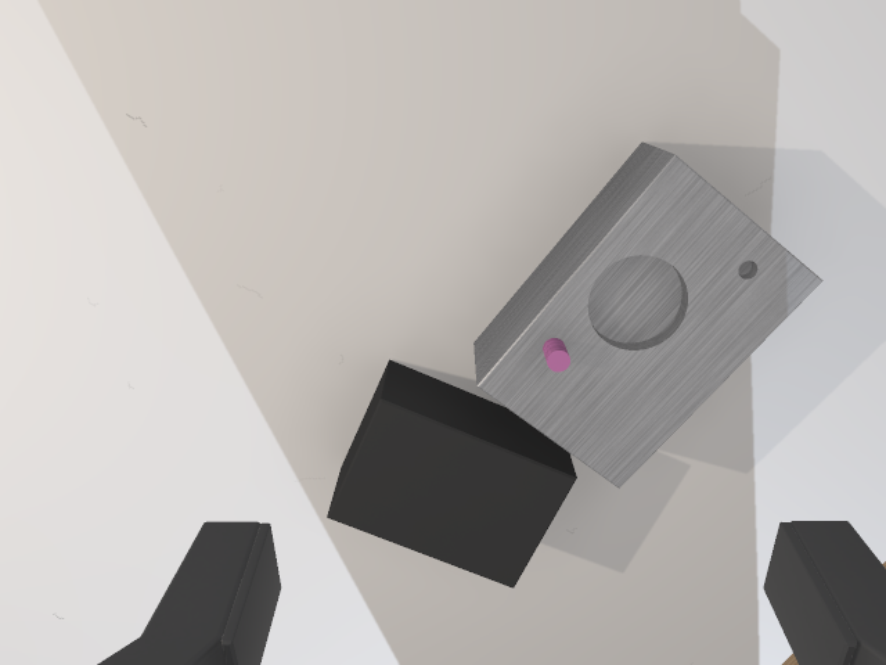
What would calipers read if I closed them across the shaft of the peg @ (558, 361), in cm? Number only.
0.8
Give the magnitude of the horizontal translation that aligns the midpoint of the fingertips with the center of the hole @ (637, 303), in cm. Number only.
4.9
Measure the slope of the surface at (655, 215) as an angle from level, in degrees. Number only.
0
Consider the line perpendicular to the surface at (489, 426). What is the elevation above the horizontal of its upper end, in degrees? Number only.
0
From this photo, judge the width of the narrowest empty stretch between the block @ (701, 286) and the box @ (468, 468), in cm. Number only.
0.8
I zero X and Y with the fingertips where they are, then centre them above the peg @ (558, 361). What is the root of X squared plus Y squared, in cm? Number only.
2.5
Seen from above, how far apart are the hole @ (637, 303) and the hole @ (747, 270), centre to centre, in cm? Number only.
3.6
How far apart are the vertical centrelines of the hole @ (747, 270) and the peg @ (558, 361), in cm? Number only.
6.7
